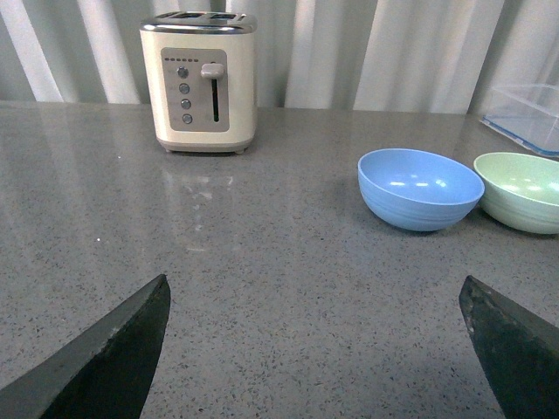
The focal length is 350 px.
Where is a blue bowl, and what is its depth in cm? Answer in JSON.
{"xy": [419, 187], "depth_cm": 44.2}
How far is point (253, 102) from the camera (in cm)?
51.6
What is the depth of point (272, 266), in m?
0.331
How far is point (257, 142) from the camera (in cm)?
60.4
